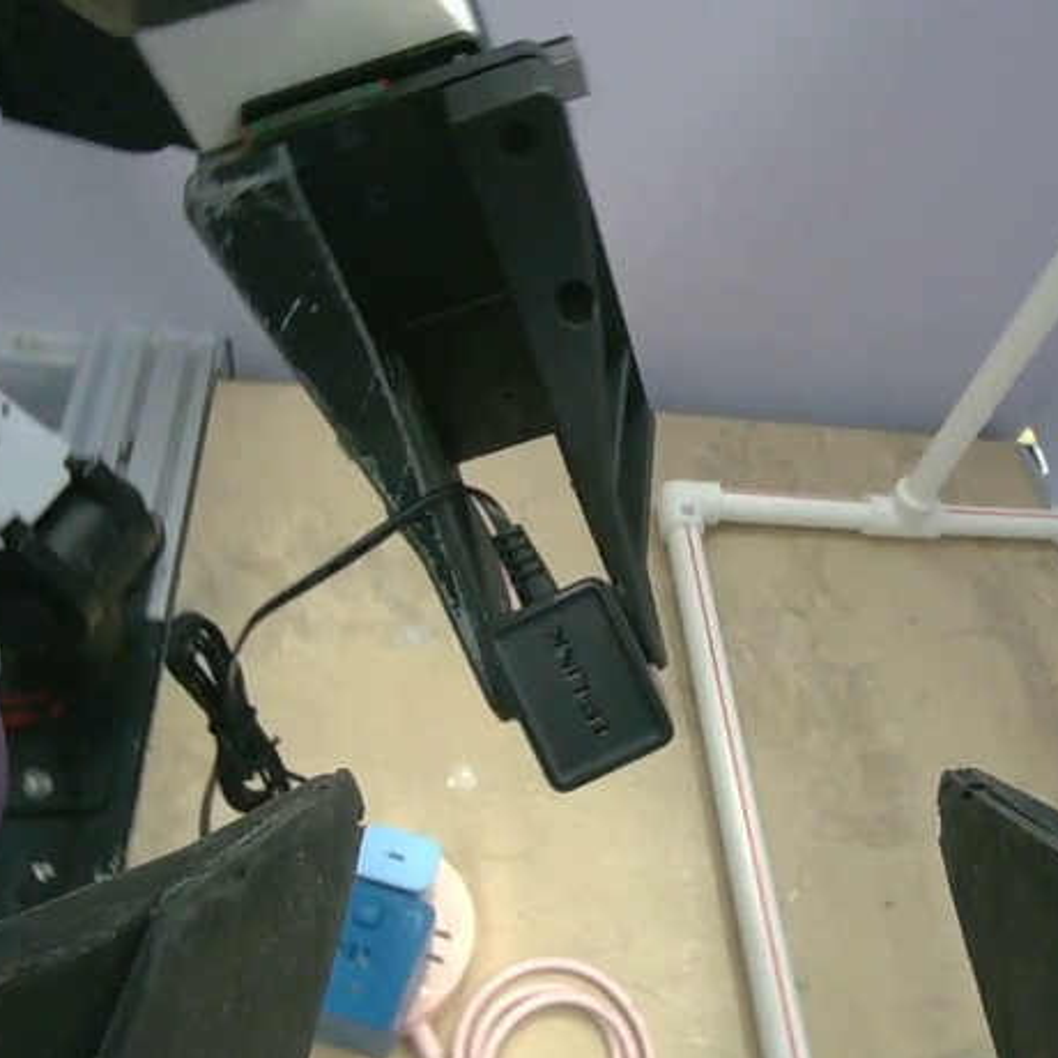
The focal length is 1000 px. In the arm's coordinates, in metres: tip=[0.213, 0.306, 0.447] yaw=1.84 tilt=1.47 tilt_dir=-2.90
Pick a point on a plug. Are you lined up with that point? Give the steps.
Plug: at (585, 684)
Going straight down, the gripper lands: below the image
Gap right in the image ~ -0.005 m
Gap up in the image ~ 0.025 m
Image right, in the arm's axes = (cos(yaw), sin(yaw)) = (cos(1.84), sin(1.84)) = (-0.266, 0.964)
Image up, in the arm's axes = (-sin(yaw), cos(yaw)) = (-0.964, -0.266)
Move = gap right * image right + gap up * image up = -0.005 * (-0.266, 0.964) + 0.025 * (-0.964, -0.266) = (-0.023, -0.011) m
New position = tip + move = (0.213, 0.306) + (-0.023, -0.011) = (0.190, 0.295) m
Length of the move = sqrt((-0.023)**2 + (-0.011)**2) = 0.025 m
Lined up (within 0.02 m)? 0.025 >= 0.02, so no
